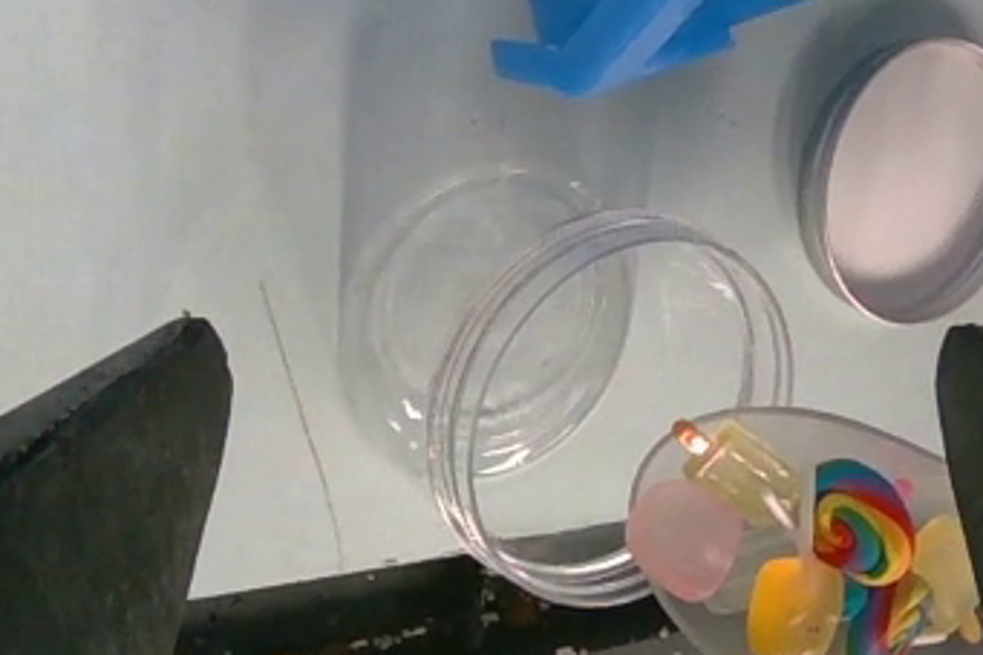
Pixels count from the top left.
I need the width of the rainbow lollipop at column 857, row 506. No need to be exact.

About 0.02 m

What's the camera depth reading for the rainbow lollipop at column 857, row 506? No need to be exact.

About 0.24 m

